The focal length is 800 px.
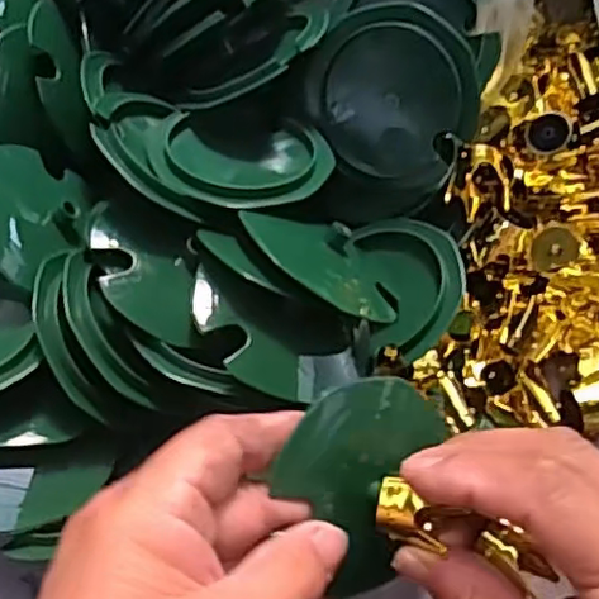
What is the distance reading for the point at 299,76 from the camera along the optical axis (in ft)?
1.207

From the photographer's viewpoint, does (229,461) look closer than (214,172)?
Yes

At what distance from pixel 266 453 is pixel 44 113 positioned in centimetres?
18.8

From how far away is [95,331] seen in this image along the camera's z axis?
0.981 feet

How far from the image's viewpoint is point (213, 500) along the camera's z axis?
9.08 inches

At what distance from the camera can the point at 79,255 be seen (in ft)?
1.018

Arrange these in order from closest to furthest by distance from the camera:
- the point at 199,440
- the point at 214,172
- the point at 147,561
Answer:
the point at 147,561 → the point at 199,440 → the point at 214,172

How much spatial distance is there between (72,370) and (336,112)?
0.539 ft

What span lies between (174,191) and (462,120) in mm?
124

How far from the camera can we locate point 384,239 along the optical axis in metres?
0.362

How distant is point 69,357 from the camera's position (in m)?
0.292

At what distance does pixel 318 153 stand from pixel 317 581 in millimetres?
184

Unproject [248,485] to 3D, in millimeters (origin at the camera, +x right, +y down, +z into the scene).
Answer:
(-16, 58, 248)

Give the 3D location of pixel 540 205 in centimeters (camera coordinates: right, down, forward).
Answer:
(11.4, -4.4, 38.5)

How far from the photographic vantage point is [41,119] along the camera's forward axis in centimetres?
34.7

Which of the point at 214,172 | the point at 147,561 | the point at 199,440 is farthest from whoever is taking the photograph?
the point at 214,172

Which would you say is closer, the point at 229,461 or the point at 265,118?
the point at 229,461

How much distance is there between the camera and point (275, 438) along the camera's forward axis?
0.250 metres

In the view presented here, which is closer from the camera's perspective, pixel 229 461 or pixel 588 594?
pixel 588 594

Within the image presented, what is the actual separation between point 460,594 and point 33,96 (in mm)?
260

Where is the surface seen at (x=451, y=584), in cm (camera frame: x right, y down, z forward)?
(4.6, 8.6, 23.8)

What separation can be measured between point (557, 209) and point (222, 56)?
0.173 m

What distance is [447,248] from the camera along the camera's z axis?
345 mm
